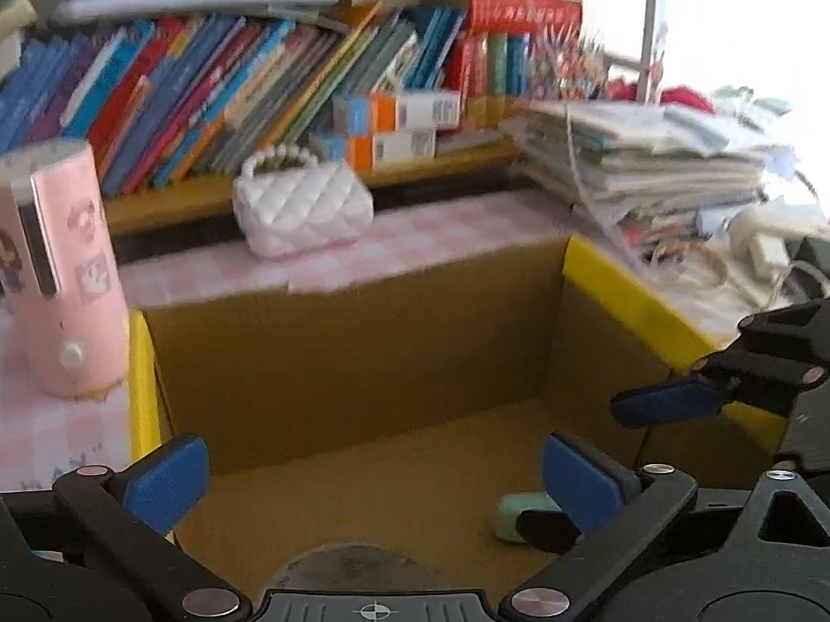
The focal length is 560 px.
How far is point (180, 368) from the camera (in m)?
0.255
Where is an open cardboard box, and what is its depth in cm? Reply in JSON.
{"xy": [360, 332], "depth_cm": 28.1}
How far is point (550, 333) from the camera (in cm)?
32.6
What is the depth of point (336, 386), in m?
0.290
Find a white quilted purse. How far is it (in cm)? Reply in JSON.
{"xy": [300, 209], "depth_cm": 51.6}
